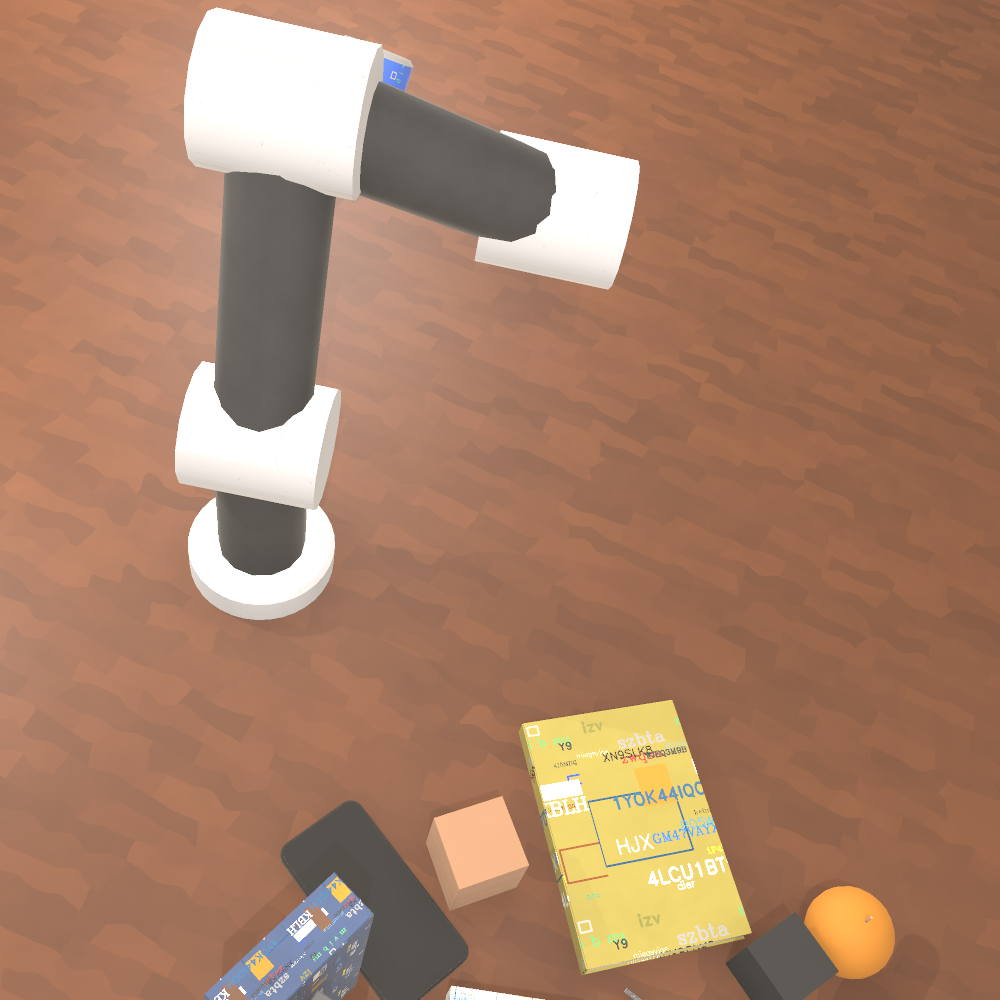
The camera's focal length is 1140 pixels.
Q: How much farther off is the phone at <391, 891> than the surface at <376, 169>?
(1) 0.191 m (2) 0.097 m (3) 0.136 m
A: (3) 0.136 m
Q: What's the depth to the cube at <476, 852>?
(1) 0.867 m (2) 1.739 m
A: (1) 0.867 m
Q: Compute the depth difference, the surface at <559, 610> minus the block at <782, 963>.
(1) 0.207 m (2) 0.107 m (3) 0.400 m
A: (1) 0.207 m
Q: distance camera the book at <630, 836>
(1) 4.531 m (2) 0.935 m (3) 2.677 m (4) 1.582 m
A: (2) 0.935 m
